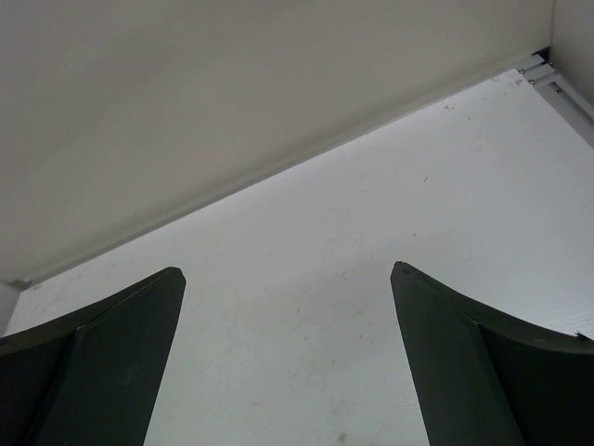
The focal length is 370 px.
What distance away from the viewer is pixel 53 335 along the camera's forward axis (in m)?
0.080

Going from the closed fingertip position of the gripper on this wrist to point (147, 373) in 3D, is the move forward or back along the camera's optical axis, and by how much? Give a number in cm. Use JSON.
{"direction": "back", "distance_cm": 3.5}

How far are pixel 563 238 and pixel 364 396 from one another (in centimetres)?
28.0

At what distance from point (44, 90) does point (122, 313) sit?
21.92 inches

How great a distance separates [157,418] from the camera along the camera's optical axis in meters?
0.492

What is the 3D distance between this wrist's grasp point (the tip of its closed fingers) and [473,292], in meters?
0.330

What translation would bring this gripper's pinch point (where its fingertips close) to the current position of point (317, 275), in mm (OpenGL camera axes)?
(32, -49, -357)

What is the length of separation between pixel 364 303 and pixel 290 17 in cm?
38.1

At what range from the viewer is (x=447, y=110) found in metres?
0.574

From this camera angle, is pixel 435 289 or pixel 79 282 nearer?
pixel 435 289

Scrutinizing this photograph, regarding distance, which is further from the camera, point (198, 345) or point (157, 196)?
point (157, 196)

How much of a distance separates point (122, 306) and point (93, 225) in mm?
741

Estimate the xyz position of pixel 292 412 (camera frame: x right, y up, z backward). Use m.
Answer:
(-0.007, -0.215, -0.420)

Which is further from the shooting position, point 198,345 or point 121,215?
point 121,215

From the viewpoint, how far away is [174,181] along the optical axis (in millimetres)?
674

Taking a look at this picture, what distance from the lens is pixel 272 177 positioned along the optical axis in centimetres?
66.5

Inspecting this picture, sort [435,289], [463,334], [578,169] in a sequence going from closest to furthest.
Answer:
[463,334], [435,289], [578,169]

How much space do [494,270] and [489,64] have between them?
0.347 meters

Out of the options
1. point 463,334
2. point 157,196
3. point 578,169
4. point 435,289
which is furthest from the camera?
point 157,196

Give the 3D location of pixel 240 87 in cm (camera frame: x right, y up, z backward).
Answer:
(-8.6, 20.7, -54.4)

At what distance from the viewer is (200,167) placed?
656mm

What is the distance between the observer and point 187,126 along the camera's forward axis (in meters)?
0.586

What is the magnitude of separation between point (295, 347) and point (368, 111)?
1.288 feet

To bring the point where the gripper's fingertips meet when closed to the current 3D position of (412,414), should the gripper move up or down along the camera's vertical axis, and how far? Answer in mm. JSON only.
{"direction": "down", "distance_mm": 172}

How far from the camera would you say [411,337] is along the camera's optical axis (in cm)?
12.2

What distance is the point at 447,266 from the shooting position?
0.435 metres

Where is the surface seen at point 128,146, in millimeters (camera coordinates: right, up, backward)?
(-281, 132, -601)
